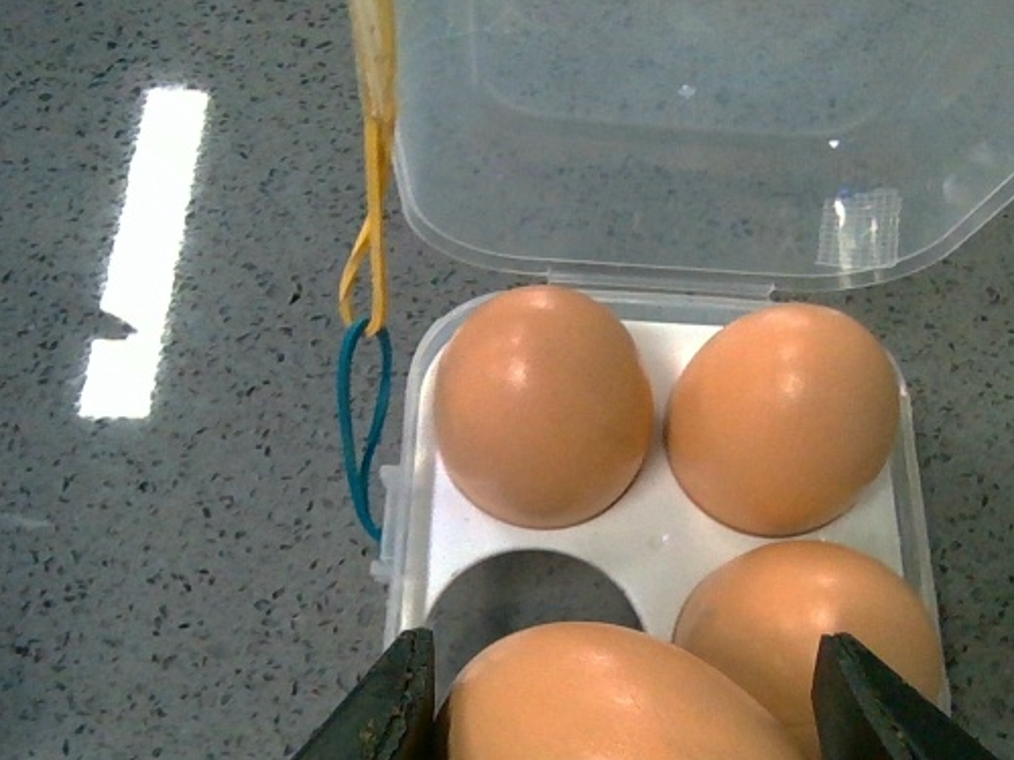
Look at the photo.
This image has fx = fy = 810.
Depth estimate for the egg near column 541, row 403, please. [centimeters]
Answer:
Approximately 13.6 cm.
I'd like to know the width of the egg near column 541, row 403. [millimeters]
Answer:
Approximately 40 mm.
